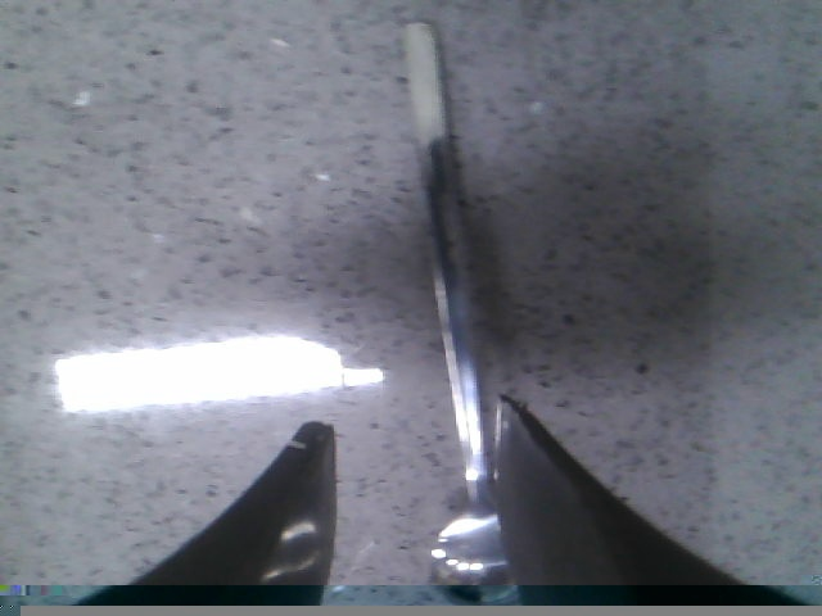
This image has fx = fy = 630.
If y grows downward from the top of the photo, does the spoon seen at (469, 557) have a smaller y than the slim shiny metal handle seen at (427, 80)?
1) yes 2) no
2

Which of the spoon seen at (469, 557) or the slim shiny metal handle seen at (427, 80) leaves more empty space between itself and the bottom of the image?
1) the slim shiny metal handle 2) the spoon
1

